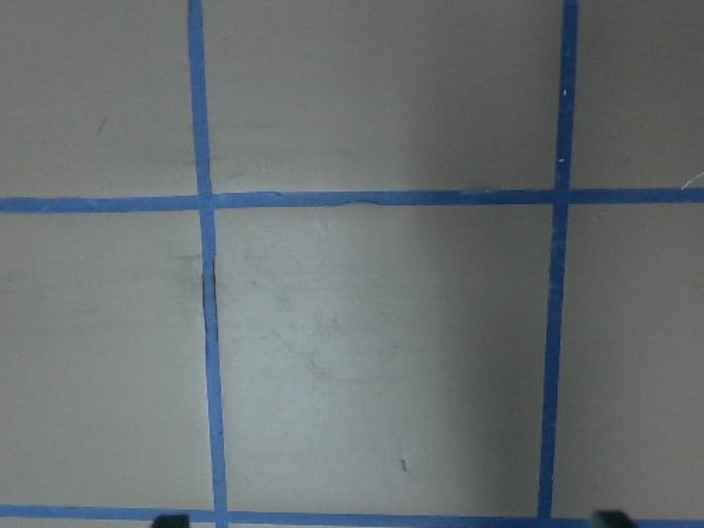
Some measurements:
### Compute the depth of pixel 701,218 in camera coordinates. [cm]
43.8 cm

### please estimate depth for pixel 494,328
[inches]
17.9 in

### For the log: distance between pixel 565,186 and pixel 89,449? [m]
0.393 m

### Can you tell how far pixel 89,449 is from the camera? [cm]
48.2 cm

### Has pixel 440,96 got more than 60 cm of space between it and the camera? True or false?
false

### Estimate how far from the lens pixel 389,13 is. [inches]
16.8 in

